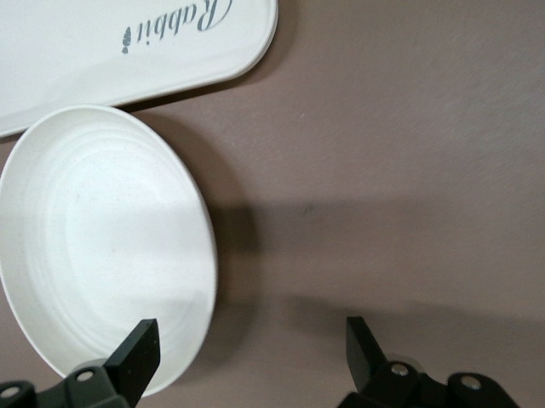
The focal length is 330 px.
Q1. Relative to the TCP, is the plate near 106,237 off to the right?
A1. no

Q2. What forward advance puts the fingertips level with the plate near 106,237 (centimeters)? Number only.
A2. 8.7

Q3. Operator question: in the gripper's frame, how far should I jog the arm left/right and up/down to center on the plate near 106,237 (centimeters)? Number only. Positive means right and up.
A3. -11.4, 2.6

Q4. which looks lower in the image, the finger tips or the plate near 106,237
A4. the finger tips

